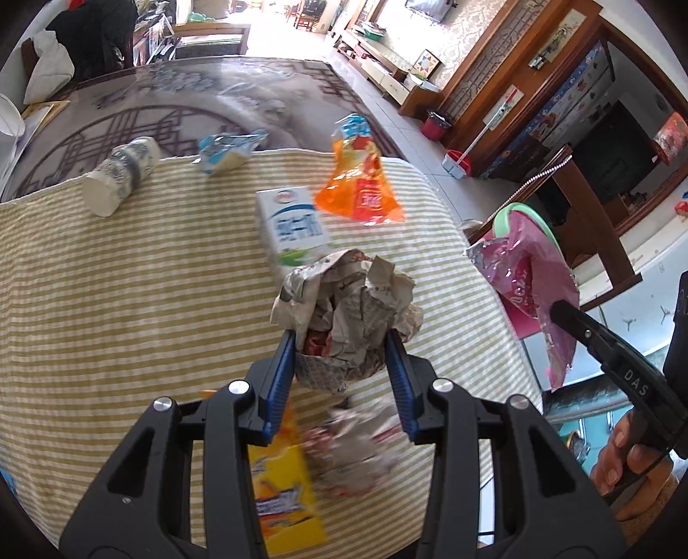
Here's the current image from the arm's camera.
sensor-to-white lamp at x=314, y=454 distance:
can't see any white lamp
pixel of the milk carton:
x=293, y=228
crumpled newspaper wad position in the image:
x=351, y=310
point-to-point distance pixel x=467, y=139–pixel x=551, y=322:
245 cm
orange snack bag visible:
yes
